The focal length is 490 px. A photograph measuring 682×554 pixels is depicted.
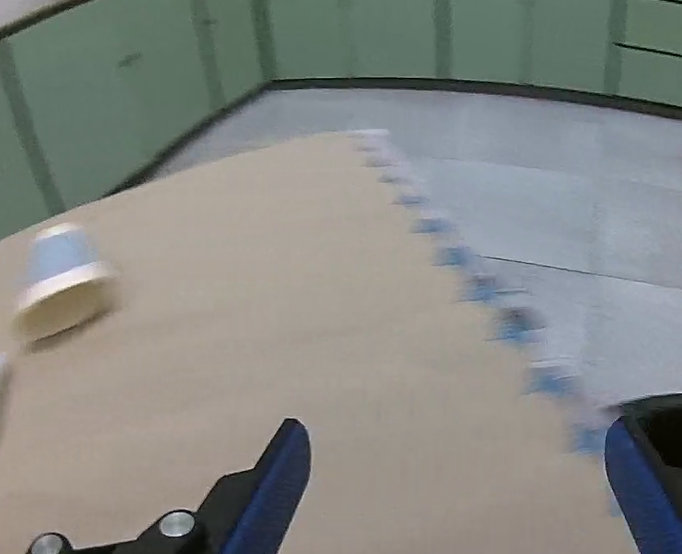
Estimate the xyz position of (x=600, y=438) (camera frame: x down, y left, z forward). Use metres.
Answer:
(0.074, -0.113, 0.189)

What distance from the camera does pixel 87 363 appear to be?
0.296 meters

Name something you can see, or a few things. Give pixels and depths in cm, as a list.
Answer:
- table (314,309): 29.4 cm
- tipped paper cup (61,281): 31.2 cm

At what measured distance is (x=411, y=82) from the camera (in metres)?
2.089

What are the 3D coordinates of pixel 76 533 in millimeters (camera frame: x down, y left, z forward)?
(124, 144, 200)

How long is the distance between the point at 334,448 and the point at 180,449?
0.271ft

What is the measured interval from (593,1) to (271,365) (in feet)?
6.300

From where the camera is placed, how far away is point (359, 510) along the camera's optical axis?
0.193 meters

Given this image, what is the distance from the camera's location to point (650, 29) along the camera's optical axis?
144.1 cm

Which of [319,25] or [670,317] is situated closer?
[670,317]

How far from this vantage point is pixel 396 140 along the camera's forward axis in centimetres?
166.9

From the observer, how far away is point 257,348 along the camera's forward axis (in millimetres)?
278

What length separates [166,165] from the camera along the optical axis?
6.105 feet

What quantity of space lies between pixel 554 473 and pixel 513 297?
11.3 cm

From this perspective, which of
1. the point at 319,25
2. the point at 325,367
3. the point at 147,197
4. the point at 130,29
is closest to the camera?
the point at 325,367

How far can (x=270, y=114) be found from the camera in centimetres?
210.5

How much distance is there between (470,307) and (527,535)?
13.5 cm
